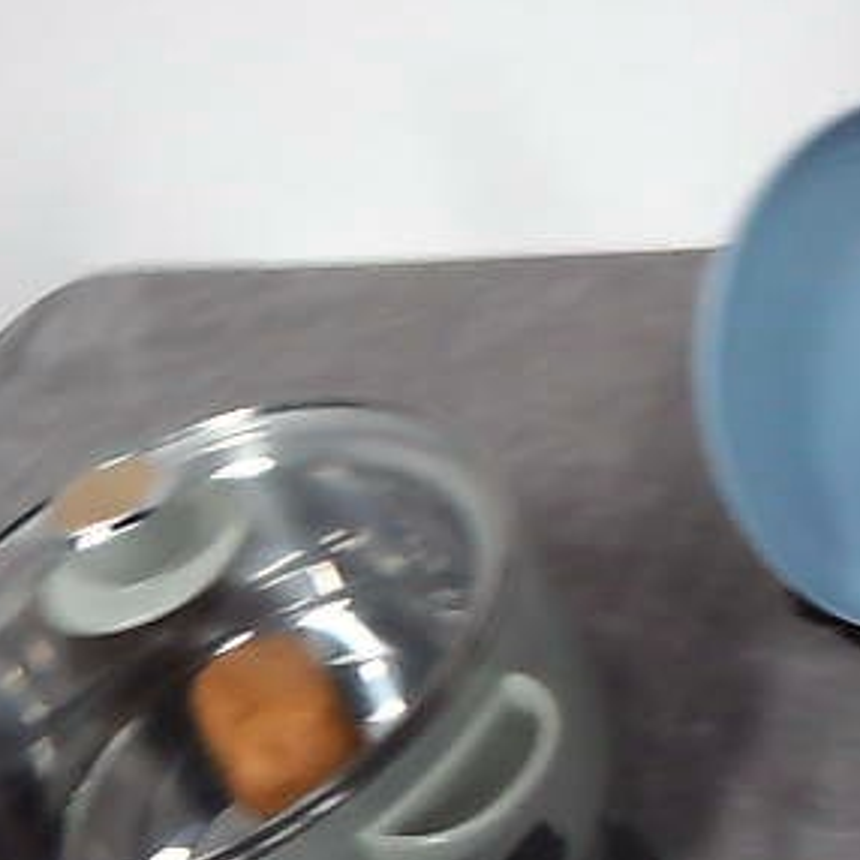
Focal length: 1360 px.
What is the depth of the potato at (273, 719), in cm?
46.9
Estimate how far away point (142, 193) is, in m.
1.030
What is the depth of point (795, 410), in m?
0.506
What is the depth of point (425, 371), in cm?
82.6
